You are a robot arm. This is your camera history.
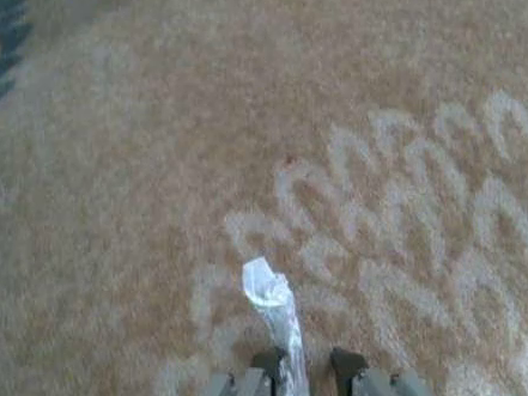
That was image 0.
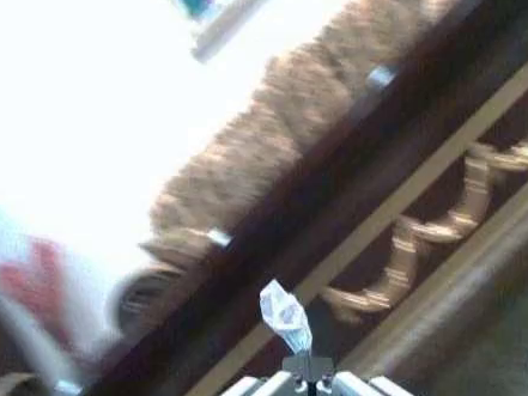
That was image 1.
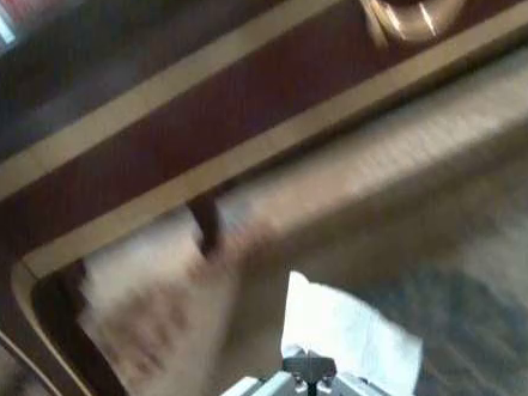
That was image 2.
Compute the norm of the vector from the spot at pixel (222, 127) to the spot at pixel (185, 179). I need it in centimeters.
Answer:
7 centimetres
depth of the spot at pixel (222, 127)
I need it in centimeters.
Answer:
45 centimetres
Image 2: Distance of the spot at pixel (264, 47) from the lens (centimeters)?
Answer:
42 centimetres
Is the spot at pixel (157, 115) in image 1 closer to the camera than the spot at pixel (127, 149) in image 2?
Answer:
nope
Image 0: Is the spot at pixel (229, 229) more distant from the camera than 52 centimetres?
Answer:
nope
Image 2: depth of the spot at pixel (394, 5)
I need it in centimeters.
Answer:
40 centimetres
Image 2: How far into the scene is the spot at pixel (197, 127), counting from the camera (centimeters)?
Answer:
45 centimetres
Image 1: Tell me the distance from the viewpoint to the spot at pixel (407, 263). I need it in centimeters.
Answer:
43 centimetres
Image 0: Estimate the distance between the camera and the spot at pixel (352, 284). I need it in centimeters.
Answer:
22 centimetres
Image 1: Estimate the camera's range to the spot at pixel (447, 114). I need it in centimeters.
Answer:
42 centimetres
